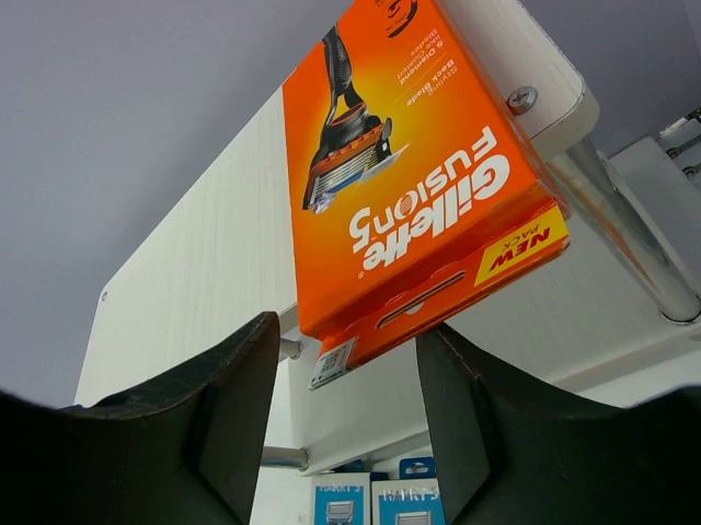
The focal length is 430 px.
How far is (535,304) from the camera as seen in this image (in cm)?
42.3

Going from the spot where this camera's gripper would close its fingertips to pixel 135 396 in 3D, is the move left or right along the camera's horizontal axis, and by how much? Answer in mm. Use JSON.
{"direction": "left", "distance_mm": 35}

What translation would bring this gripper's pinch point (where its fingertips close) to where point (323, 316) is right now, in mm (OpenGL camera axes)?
(-6, -2, -10)

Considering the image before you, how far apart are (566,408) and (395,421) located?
1.499ft

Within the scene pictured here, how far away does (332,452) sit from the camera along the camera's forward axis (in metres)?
0.541

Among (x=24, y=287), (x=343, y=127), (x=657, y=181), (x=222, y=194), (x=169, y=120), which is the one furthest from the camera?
(x=24, y=287)

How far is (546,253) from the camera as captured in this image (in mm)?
108

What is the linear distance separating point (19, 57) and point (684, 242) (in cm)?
59.0

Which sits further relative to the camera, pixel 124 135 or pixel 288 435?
pixel 288 435

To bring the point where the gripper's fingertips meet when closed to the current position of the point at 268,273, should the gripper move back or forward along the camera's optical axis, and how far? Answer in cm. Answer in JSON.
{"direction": "forward", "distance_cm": 9.7}

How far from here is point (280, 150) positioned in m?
0.290

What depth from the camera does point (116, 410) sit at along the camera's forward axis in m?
0.065

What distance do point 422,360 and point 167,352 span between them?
0.781 ft

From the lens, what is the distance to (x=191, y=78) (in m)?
0.359

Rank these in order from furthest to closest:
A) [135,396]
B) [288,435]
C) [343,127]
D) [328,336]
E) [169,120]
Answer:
[288,435] > [169,120] > [343,127] > [328,336] > [135,396]

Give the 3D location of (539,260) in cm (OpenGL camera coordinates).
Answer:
(4.9, 0.0, -11.0)

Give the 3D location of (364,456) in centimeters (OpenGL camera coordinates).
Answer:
(1.9, -23.6, -51.8)

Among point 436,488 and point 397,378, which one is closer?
point 436,488

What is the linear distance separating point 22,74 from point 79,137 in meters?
0.062

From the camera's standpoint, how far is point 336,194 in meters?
0.181

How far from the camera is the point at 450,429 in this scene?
0.096 m

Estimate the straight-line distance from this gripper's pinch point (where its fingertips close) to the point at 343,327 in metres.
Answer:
0.013

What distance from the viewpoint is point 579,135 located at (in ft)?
0.500

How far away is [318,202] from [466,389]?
0.402 ft

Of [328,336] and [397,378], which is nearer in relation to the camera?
[328,336]

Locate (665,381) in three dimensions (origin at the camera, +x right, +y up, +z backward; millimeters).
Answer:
(282, -107, -378)

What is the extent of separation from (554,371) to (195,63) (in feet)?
1.343
